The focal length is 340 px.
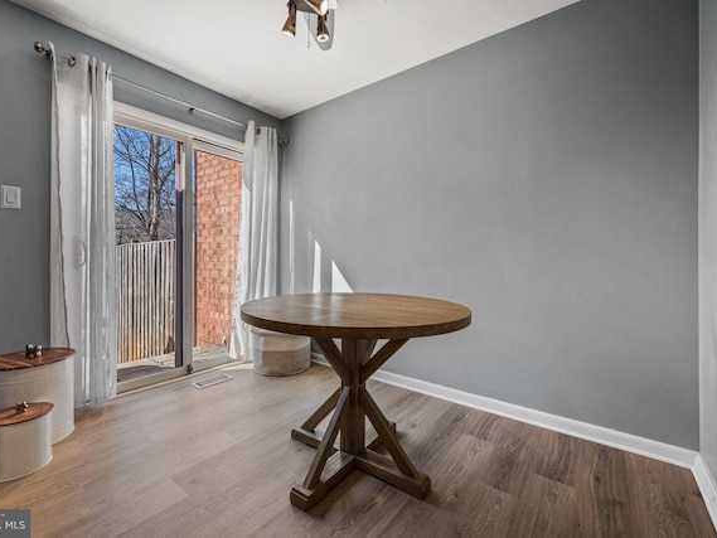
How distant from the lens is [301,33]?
7.34 feet

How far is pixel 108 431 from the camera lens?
6.17 ft

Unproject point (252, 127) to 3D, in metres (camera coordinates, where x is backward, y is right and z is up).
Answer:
(-3.15, -1.01, 1.34)

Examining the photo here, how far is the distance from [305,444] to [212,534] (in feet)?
2.16

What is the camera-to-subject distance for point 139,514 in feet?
4.20

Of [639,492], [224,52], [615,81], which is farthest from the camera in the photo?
[224,52]

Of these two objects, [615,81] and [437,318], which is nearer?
[437,318]

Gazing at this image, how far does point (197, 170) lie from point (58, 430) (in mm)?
2088

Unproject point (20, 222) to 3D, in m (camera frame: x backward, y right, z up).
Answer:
(-1.91, -1.99, 0.28)

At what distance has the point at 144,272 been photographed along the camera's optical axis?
2.71 m

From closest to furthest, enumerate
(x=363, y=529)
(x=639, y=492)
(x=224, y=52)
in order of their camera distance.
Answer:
(x=363, y=529) → (x=639, y=492) → (x=224, y=52)

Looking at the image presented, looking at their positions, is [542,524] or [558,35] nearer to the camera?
[542,524]

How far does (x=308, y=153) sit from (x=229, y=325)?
1869 mm

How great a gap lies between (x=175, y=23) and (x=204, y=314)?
2.28 m

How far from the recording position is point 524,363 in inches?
85.5

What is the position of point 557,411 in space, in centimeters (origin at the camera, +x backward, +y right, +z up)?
(-206, 119, -85)

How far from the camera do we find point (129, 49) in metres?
2.34

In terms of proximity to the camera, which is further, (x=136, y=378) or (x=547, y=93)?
(x=136, y=378)

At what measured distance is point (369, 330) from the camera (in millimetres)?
1144

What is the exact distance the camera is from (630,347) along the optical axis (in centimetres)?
187

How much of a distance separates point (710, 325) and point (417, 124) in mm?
2056

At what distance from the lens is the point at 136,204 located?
2572mm

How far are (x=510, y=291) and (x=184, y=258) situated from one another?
2522mm
